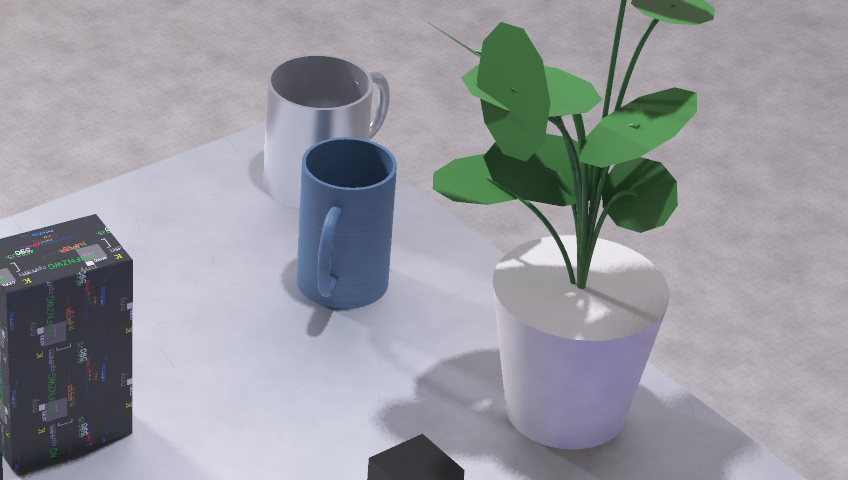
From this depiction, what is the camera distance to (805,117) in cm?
399.5

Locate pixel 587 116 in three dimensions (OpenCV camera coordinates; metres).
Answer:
(0.250, -0.189, 3.955)

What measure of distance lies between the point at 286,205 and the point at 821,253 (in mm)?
1668

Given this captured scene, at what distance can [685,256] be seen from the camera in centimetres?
366.8

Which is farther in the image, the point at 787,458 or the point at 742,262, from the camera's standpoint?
the point at 742,262

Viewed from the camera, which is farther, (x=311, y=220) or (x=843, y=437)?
(x=843, y=437)

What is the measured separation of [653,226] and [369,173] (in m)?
0.336

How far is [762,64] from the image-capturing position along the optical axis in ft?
13.506

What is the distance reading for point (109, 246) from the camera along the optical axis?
6.028 ft

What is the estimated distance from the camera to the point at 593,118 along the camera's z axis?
395.2 cm

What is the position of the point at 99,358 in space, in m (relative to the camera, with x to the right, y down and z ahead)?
(-0.234, 0.085, 1.862)

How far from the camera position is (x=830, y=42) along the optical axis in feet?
13.740

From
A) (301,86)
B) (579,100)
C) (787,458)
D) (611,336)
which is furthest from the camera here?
(787,458)

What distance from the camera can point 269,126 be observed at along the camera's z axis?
2.155 meters

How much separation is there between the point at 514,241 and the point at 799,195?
1.493 feet

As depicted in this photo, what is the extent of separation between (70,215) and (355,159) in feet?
0.835

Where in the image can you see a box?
(64, 340)

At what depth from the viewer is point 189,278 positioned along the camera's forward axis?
6.834 feet
